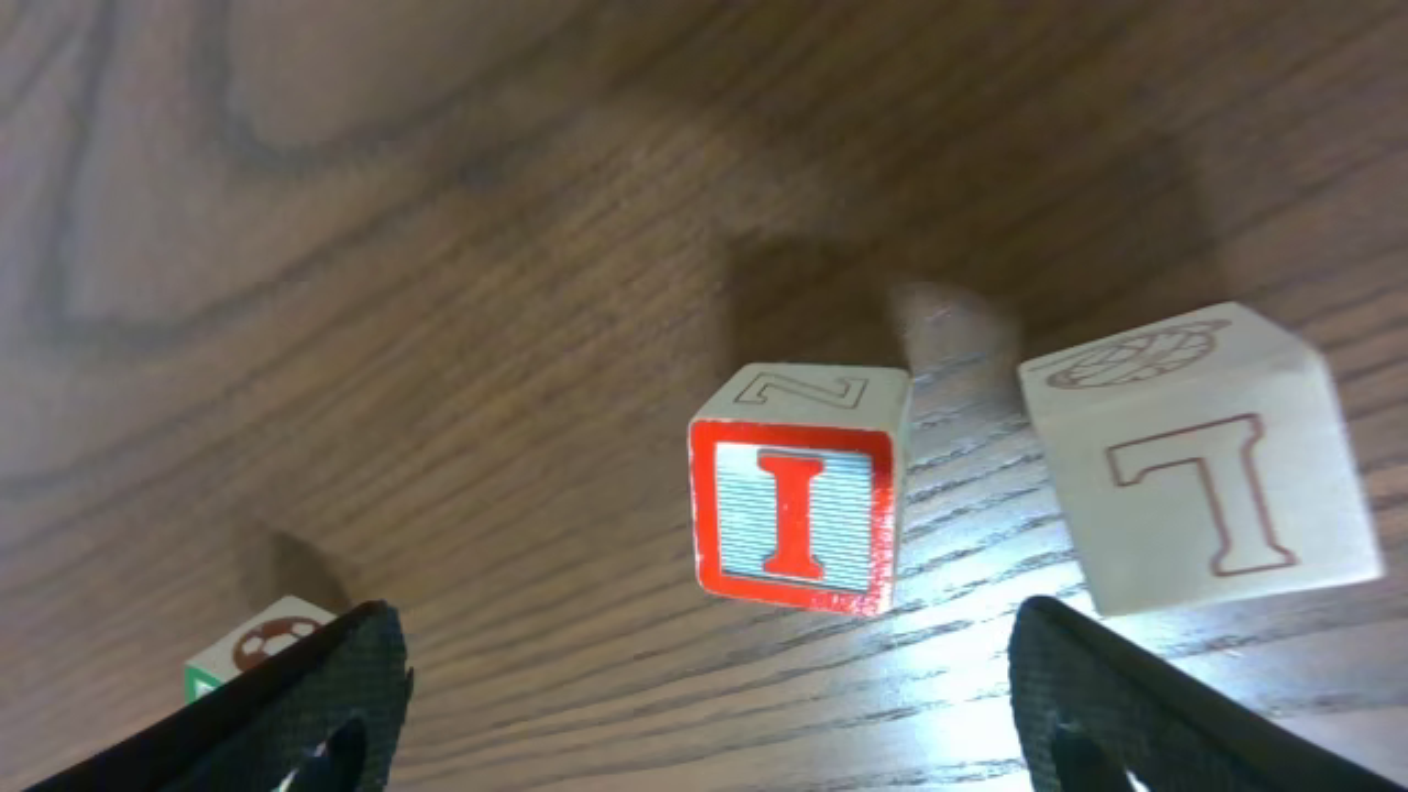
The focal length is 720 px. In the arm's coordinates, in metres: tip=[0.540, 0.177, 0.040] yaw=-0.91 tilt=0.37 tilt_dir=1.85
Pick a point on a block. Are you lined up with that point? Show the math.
Block: at (1184, 408)
Where the gripper would land: (735, 588)
Gap right in the picture ≈ 0.054 m
Gap up in the picture ≈ 0.035 m
Picture right, in the arm's axes = (cos(yaw), sin(yaw)) = (cos(-0.91), sin(-0.91)) = (0.614, -0.790)
Picture up, in the arm's axes = (-sin(yaw), cos(yaw)) = (0.790, 0.614)
Move = gap right · picture right + gap up · picture up = 0.054 · (0.614, -0.790) + 0.035 · (0.790, 0.614) = (0.061, -0.021) m
Goal = tip + move = (0.540, 0.177) + (0.061, -0.021) = (0.601, 0.156) m
Distance to move = √(0.061² + (-0.021)²) = 0.065 m
Lined up (within 0.02 m)? 0.065 ≥ 0.02, so no
